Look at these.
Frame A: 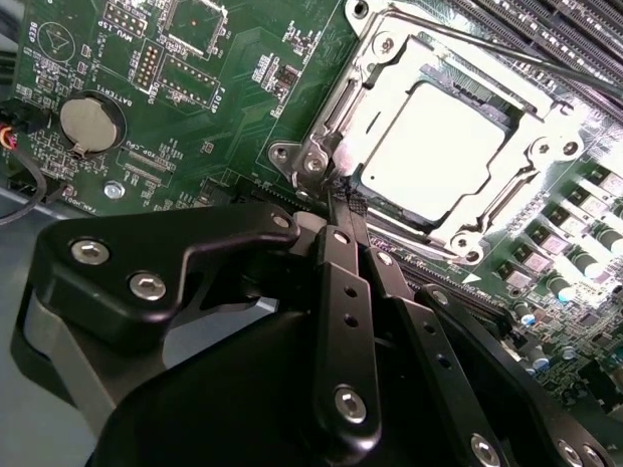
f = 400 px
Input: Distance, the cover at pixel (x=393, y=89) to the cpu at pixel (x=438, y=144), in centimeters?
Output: 2.6 cm
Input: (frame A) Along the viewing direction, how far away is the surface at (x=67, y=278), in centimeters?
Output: 6.5 cm
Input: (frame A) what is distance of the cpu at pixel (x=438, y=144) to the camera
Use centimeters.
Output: 14.2 cm
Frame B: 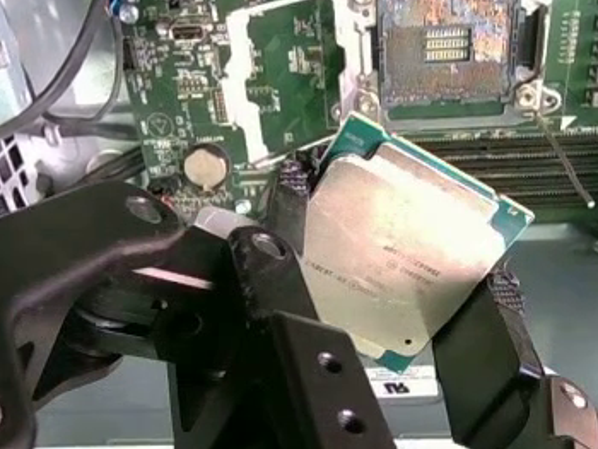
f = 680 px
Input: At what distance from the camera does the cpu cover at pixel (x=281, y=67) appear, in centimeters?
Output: 30.7 cm
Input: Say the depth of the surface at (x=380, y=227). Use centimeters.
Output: 14.2 cm
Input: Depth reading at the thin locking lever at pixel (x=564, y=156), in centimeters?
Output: 31.0 cm
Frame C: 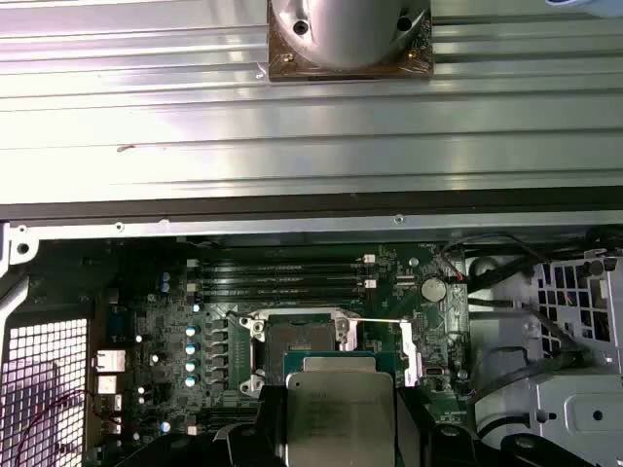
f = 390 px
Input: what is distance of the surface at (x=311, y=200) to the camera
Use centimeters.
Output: 18.8 cm
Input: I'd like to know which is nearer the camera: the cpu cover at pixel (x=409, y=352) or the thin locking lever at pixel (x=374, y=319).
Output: the cpu cover
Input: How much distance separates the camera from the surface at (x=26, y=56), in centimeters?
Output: 38.6 cm
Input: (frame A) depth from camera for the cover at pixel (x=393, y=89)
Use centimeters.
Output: 13.3 cm
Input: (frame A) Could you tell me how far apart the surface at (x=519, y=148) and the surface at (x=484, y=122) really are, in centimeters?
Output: 1.8 cm
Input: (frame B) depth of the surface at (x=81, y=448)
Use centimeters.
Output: 22.4 cm
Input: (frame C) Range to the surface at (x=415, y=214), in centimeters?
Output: 18.5 cm
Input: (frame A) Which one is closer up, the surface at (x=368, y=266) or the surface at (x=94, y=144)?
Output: the surface at (x=368, y=266)
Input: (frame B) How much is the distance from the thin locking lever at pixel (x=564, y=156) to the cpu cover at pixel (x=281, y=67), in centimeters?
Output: 13.6 cm
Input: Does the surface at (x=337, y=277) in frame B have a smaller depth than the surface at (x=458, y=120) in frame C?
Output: yes
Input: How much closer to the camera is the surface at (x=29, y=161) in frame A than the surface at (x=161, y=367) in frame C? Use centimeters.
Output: 18.8 cm
